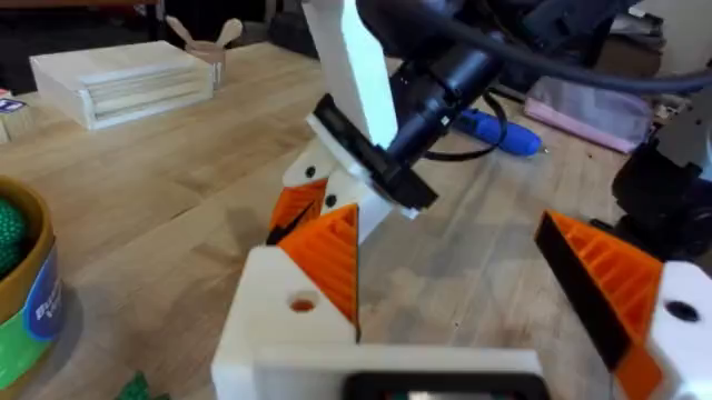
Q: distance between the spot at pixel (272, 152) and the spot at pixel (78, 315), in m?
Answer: 0.297 m
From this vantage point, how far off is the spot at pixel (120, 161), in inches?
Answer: 18.1 in
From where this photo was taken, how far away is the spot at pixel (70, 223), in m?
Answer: 0.373 m
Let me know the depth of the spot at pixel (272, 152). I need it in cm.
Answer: 53.9 cm
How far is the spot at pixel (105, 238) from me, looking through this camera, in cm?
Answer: 36.7 cm
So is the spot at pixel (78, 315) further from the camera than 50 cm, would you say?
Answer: no
